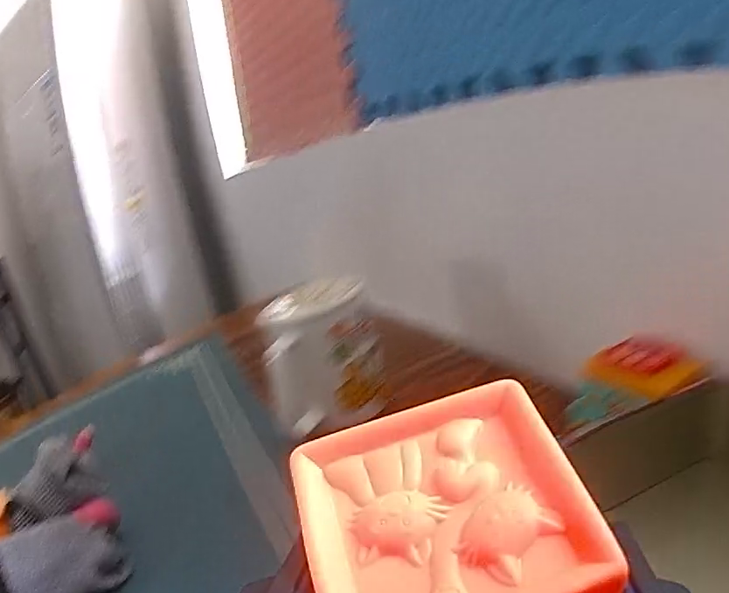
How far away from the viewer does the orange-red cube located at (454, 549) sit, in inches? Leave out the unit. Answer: 4
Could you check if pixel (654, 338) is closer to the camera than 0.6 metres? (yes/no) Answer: yes
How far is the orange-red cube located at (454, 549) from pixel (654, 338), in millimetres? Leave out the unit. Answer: 266
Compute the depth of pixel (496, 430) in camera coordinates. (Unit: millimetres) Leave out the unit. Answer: 110
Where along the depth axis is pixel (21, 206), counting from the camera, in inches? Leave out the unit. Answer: 56
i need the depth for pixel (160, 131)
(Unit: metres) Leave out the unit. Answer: 1.43
